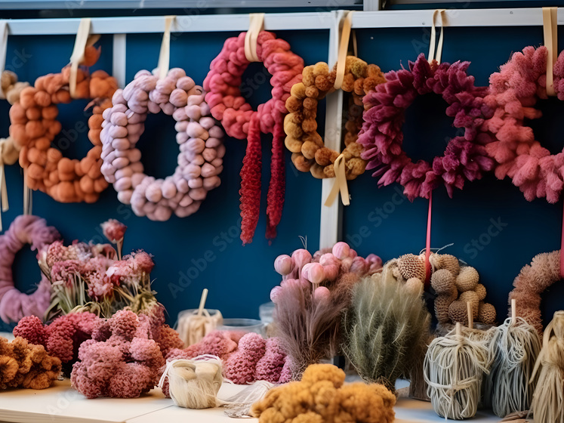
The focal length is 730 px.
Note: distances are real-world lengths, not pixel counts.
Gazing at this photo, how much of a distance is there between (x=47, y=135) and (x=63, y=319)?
656 millimetres

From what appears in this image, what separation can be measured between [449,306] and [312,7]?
3.02ft

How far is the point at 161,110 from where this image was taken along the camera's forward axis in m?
2.15

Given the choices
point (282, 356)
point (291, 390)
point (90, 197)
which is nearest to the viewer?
point (291, 390)

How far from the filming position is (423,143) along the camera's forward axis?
1920 millimetres

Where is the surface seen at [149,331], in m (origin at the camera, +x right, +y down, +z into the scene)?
(-0.33, 0.30, 1.83)

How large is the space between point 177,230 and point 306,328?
0.66 m

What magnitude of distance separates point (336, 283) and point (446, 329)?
0.97 ft

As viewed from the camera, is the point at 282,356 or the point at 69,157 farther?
the point at 69,157

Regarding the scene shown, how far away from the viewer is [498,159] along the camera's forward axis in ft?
5.72

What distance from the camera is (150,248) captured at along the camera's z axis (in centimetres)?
222

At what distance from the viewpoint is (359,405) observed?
1.34 meters

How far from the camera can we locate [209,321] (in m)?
2.04

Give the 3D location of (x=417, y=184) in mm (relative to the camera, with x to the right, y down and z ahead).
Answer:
(342, -68, 1834)

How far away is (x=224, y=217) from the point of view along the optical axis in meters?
2.12

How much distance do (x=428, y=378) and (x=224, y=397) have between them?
462 millimetres

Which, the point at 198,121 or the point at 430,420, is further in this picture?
the point at 198,121

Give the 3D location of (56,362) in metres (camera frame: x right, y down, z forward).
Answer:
(-0.55, 0.37, 1.75)

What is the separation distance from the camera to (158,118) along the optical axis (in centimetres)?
218

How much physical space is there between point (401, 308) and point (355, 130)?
0.54 m

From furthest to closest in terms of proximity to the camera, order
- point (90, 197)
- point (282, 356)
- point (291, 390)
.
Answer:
point (90, 197)
point (282, 356)
point (291, 390)

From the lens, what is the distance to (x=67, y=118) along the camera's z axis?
7.45 ft

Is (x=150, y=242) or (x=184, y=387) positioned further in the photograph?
(x=150, y=242)
